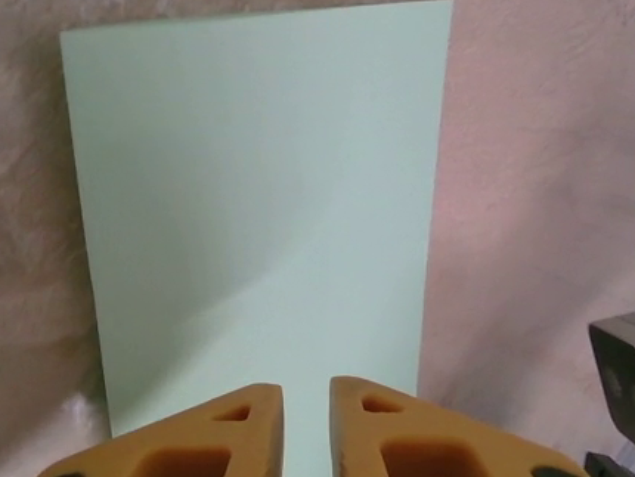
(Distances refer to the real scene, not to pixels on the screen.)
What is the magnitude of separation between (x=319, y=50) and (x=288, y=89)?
10 millimetres

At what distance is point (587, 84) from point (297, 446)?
0.17 metres

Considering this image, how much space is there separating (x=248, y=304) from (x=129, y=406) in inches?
1.11

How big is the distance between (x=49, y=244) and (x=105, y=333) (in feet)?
0.06

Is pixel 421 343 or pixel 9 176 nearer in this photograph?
pixel 9 176

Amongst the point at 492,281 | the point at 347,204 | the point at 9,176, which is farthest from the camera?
the point at 492,281

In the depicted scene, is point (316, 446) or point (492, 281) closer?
point (316, 446)

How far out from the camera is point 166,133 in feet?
0.28

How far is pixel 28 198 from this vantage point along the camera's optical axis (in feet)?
0.25

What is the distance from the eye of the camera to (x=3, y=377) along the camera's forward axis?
0.271ft

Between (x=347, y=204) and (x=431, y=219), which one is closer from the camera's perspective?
(x=347, y=204)

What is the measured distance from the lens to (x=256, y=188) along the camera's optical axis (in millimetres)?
104

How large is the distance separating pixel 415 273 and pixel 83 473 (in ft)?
0.35

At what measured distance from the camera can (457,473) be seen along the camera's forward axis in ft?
0.24

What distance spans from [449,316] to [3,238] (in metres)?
0.14

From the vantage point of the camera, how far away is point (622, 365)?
0.20m

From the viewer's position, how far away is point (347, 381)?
90mm

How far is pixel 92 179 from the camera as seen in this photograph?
80 millimetres

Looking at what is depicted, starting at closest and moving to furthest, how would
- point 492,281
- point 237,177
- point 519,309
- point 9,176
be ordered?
1. point 9,176
2. point 237,177
3. point 492,281
4. point 519,309

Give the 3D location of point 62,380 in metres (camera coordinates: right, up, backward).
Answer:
(-0.040, -0.022, -0.090)

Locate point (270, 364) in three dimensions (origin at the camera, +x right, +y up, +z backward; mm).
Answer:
(-10, -27, -126)

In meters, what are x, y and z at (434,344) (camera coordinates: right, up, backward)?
(0.037, -0.034, -0.188)

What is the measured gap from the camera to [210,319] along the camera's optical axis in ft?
0.35
